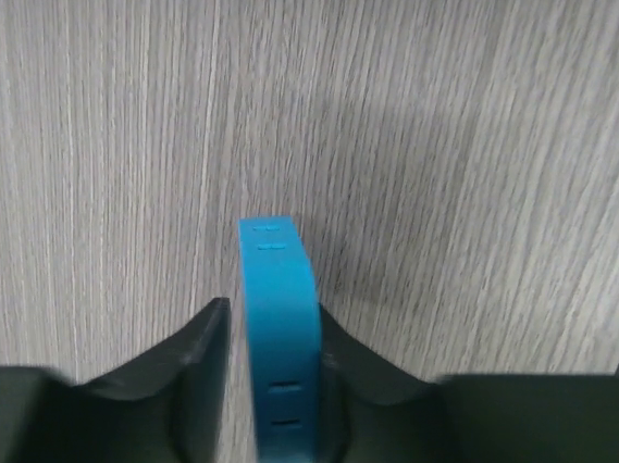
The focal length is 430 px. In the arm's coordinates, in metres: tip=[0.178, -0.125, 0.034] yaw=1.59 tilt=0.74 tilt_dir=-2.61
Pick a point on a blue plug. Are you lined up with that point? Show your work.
Blue plug: pixel (277, 335)
Spot straight below the gripper: (286, 292)
Error right in the image ≈ 0.024 m, after correcting for the viewing angle (in raw pixels, the point is left of the landing spot)
Error up in the image ≈ 0.015 m, after correcting for the viewing angle (in raw pixels, the point is below the landing spot)
Image right, in the arm's axes = (cos(yaw), sin(yaw)) = (cos(1.59), sin(1.59)) = (-0.019, 1.000)
Image up, in the arm's axes = (-sin(yaw), cos(yaw)) = (-1.000, -0.019)
Move = error right * image right + error up * image up = 0.024 * (-0.019, 1.000) + 0.015 * (-1.000, -0.019) = (-0.015, 0.024) m
Target = tip + move = (0.178, -0.125) + (-0.015, 0.024) = (0.163, -0.101) m
Distance to move = sqrt((-0.015)^2 + 0.024^2) = 0.028 m
Lined up (within 0.02 m)? 0.028 >= 0.02, so no
